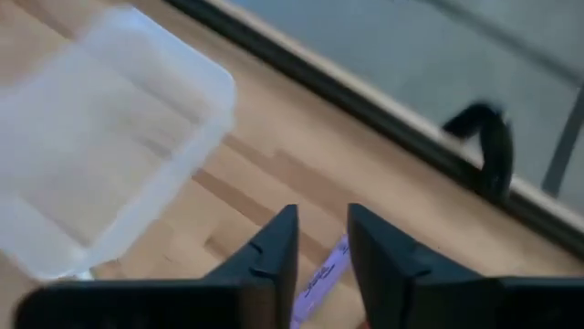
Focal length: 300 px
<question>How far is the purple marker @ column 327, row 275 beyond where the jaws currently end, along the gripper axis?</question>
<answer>About 110 mm.</answer>
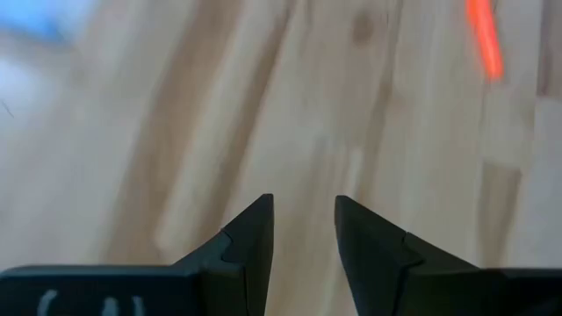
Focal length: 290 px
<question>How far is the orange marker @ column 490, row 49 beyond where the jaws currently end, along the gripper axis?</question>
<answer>About 166 mm.</answer>
